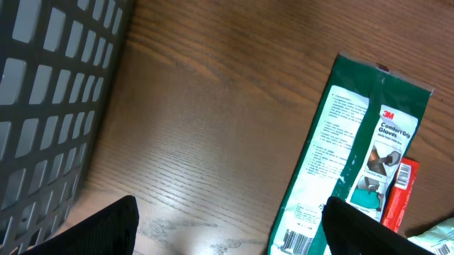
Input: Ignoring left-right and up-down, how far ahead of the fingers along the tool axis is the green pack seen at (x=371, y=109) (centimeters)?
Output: 20.1 centimeters.
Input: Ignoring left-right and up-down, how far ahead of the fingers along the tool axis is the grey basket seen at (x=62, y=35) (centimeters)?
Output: 9.3 centimeters.
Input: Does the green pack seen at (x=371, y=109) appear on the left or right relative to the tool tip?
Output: Right.
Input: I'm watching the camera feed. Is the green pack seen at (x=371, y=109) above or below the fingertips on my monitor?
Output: Above.
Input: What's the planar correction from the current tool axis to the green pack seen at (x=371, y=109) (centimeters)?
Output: Right: 18.1 centimeters, then down: 3.5 centimeters.
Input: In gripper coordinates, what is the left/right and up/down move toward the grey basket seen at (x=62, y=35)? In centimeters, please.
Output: Left: 11.1 centimeters, then up: 6.1 centimeters.
